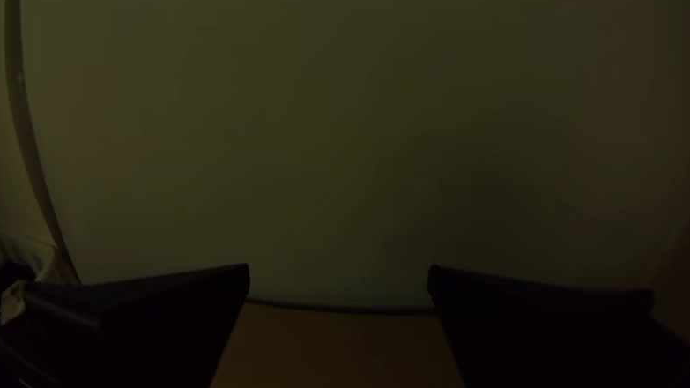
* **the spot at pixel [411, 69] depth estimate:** 30.3 centimetres
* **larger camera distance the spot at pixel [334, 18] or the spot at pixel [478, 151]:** the spot at pixel [478, 151]
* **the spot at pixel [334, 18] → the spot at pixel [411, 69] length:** 9.9 centimetres
